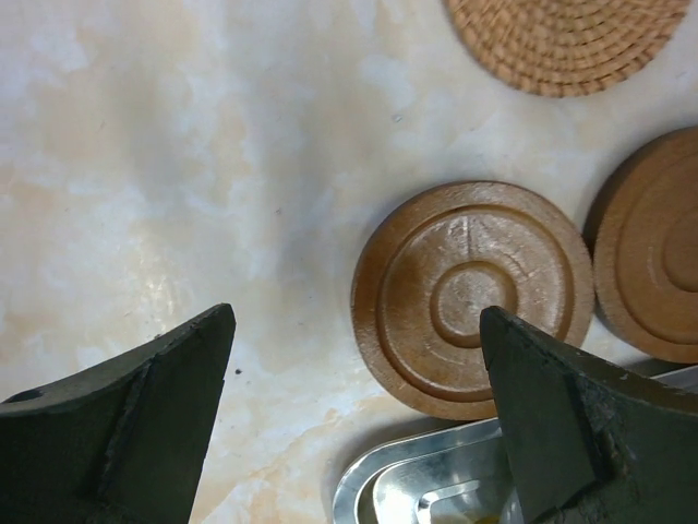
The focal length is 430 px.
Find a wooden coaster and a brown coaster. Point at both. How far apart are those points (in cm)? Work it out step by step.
Wooden coaster: pixel (646, 250), depth ~ 18.9 cm
Brown coaster: pixel (471, 246), depth ~ 18.4 cm
Difference across the image ~ 8.0 cm
Depth difference = 18.9 - 18.4 = 0.5 cm
Distance = sqrt(difference across the image**2 + depth difference**2) = sqrt(8.0**2 + 0.5**2) = 8.0 cm
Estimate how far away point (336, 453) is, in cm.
20.7
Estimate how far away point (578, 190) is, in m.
0.19
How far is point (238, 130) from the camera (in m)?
0.17
